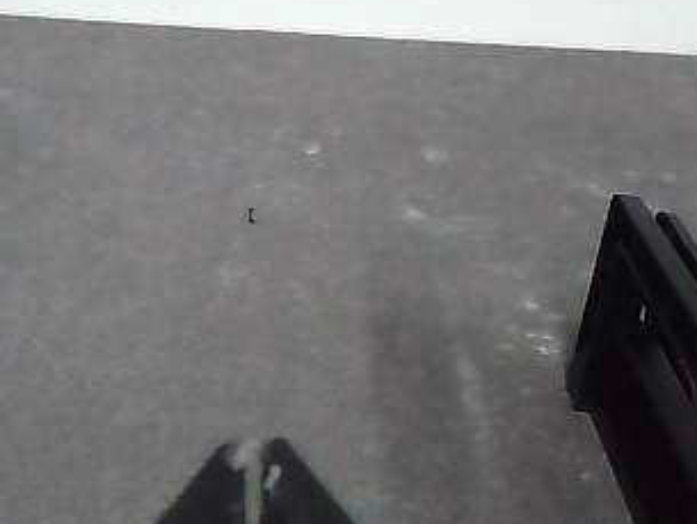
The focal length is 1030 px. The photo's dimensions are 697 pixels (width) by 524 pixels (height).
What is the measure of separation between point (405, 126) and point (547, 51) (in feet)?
0.595

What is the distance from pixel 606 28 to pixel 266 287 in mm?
400

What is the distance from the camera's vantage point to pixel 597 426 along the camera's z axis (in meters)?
0.361

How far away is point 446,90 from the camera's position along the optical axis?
0.638m

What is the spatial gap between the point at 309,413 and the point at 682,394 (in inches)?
4.73

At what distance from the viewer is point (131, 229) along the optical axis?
1.494 feet

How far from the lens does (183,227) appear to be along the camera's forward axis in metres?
0.462

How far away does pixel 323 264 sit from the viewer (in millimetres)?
444

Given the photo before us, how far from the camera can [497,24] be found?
0.716 m

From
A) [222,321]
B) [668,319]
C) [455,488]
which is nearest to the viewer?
[668,319]

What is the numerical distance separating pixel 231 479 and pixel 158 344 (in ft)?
0.915

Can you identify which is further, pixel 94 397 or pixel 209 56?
pixel 209 56

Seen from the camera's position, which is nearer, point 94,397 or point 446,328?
point 94,397

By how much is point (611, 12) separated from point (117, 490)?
527mm

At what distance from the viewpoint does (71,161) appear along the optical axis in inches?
20.15

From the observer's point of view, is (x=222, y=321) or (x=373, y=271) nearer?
(x=222, y=321)

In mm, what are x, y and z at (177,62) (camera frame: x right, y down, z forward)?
(-109, -127, 649)

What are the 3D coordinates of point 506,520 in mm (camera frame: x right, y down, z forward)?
(47, 77, 320)

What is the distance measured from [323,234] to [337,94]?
178mm

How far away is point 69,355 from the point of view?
0.370m

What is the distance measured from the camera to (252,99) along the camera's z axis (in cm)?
60.3

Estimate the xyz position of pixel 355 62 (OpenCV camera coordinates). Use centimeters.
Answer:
(0.4, -13.0, 67.3)

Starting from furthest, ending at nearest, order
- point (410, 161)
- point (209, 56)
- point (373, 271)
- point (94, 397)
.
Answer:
point (209, 56), point (410, 161), point (373, 271), point (94, 397)
